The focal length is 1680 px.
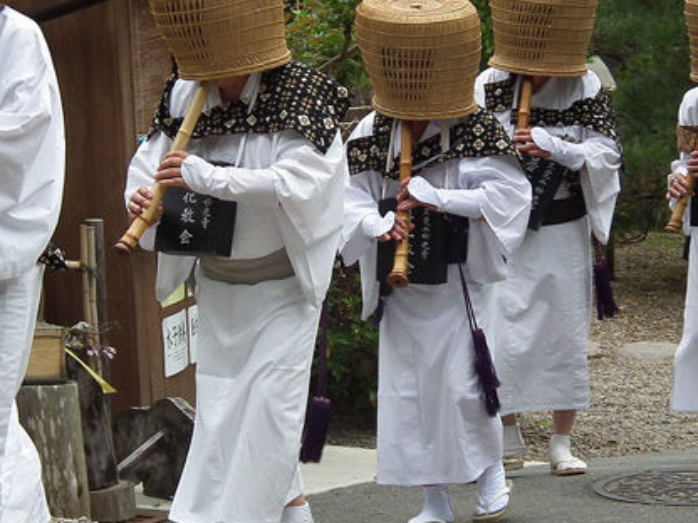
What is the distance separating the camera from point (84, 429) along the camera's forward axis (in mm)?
7981

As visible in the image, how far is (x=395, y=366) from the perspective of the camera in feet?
24.7

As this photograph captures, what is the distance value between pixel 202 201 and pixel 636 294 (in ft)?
35.1

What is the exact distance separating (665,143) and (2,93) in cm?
1030

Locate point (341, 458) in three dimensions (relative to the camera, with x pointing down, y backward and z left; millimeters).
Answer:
(1177, -10010, 45)

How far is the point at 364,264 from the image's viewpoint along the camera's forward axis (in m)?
7.44

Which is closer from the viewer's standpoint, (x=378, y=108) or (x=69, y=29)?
(x=378, y=108)

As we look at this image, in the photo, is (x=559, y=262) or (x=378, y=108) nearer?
(x=378, y=108)

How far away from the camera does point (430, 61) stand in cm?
723

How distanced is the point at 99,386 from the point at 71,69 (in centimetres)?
224

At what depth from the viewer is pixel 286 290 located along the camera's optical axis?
21.1ft

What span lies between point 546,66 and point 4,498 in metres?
4.38

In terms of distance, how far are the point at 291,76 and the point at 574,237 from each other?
286 cm

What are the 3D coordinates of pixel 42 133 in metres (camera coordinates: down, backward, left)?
(-0.39, -5.03, 0.92)

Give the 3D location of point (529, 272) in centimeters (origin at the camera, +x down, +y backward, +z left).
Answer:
(6, -894, -96)

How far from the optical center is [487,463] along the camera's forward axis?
7.53 metres

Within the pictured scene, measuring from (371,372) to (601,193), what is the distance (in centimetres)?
283

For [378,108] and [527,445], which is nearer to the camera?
[378,108]

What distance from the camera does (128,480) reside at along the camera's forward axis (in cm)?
871

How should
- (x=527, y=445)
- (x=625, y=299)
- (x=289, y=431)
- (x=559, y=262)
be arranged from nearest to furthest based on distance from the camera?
(x=289, y=431) < (x=559, y=262) < (x=527, y=445) < (x=625, y=299)

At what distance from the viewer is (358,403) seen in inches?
447

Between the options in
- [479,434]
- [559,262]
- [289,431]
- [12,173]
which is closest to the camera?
[12,173]

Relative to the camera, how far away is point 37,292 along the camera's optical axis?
5.16 metres
